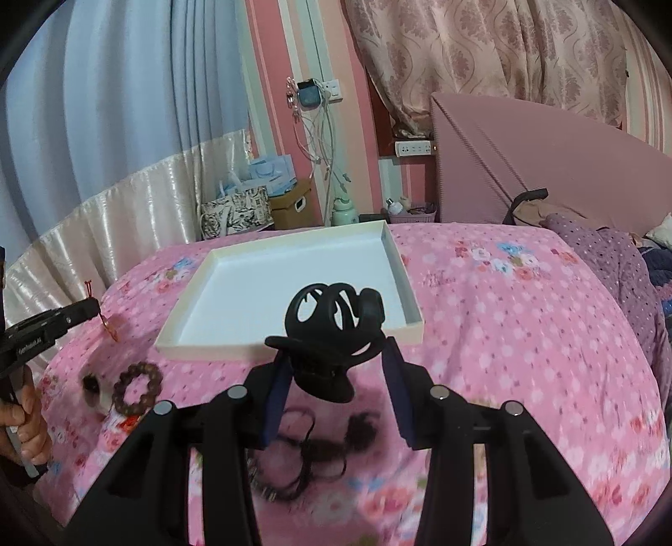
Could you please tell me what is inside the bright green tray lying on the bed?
The tray on the bed is actually white with a cream rim, and it looks empty.
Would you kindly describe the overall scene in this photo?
A bed with a pink floral cover holds a shallow, pale open tray, a beaded bracelet and a few small items, with black gripper parts in the foreground. Behind it are striped wallpaper, curtains, a power outlet with hanging cables, and some boxes and bags. Clothes and fabric are piled at the right, and a hand holds a black device at the left edge.
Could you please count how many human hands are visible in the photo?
One hand.
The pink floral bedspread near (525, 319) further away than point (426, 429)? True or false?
True.
